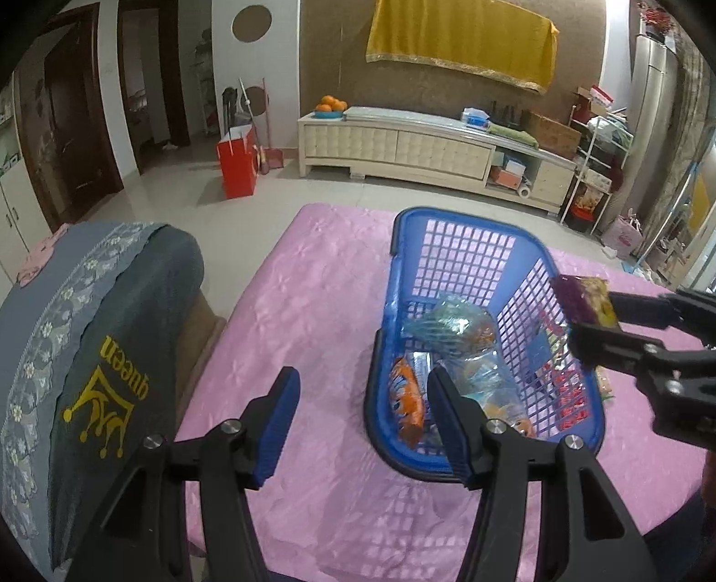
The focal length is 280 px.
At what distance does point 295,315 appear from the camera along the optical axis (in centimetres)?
35.1

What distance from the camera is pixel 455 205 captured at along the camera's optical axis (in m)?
1.49

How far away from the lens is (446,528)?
0.583 ft

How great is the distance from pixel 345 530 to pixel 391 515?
0.04 meters

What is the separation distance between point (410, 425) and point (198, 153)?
293.9cm

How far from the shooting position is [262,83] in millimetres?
1461

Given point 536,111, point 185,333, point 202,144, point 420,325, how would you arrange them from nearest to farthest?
point 420,325
point 185,333
point 536,111
point 202,144

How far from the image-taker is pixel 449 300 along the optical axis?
1.073 ft

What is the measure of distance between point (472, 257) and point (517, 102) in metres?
1.83

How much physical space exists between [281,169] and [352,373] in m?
1.80

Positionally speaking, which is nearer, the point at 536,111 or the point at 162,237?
the point at 162,237

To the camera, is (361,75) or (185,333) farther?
(361,75)

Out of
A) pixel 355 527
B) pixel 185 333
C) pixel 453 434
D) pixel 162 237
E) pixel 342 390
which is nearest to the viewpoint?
pixel 453 434

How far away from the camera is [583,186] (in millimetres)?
1259

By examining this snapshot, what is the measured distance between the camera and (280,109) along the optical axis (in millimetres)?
1624

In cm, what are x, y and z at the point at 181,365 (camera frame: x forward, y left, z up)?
(53.6, 40.8, -16.9)

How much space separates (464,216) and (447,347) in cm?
15.0

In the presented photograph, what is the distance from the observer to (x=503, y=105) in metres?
1.37

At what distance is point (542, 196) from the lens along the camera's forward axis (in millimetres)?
1446

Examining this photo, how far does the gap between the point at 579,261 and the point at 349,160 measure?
140.1cm

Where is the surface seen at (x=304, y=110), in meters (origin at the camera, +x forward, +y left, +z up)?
(1.674, 0.383, 1.292)

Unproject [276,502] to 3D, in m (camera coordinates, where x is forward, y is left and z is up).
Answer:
(0.195, 0.076, -0.194)

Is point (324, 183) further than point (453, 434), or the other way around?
point (324, 183)
